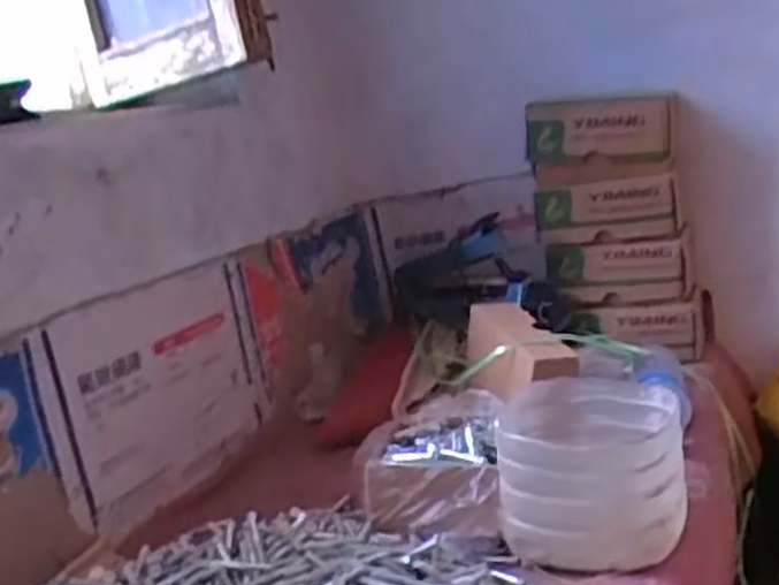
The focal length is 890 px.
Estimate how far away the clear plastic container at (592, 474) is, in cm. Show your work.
Edges: (592, 377), (592, 572)
Real size: about 17.0 cm
Size in the image = 572 - 377 = 195 px
Distance = focal length * real size / size in the image = 890 * 17.0 / 195 = 77.6 cm
